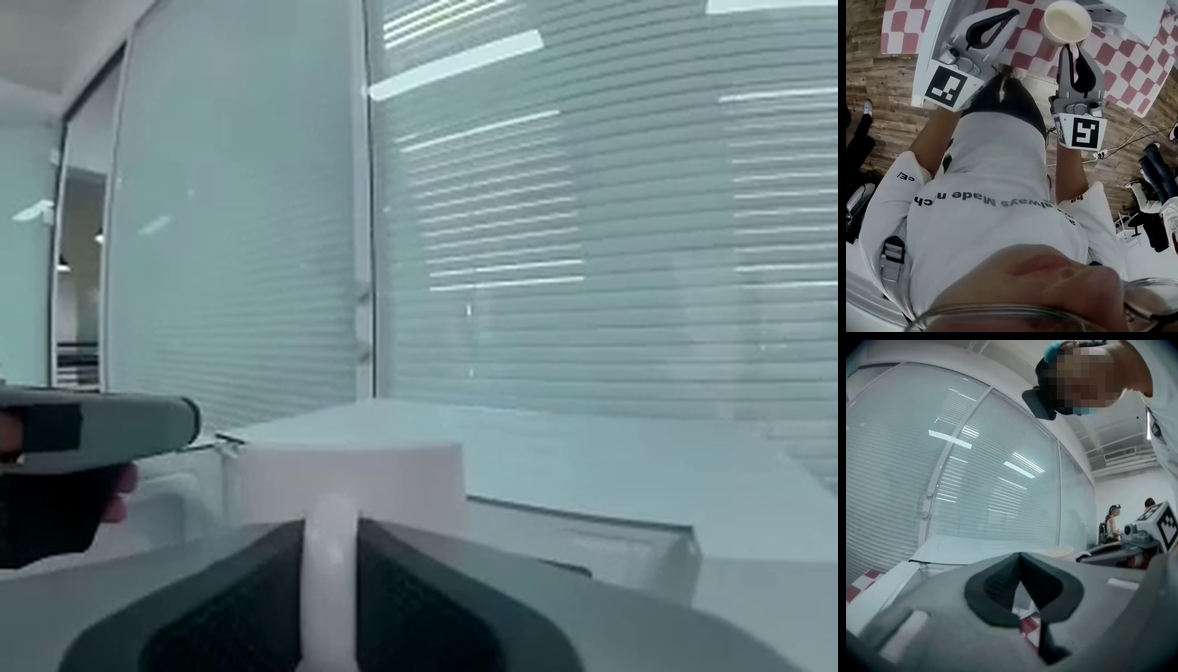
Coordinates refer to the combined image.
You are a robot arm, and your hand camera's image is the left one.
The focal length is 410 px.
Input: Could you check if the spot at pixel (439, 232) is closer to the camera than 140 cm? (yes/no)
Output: Yes.
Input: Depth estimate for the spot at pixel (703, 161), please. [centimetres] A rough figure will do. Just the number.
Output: 49
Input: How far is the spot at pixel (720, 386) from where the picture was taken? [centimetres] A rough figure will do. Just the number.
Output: 49
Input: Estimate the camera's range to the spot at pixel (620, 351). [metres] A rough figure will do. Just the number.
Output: 0.55
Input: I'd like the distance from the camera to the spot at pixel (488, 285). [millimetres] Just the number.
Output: 626
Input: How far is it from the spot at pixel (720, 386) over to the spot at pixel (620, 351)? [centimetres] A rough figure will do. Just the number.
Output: 14
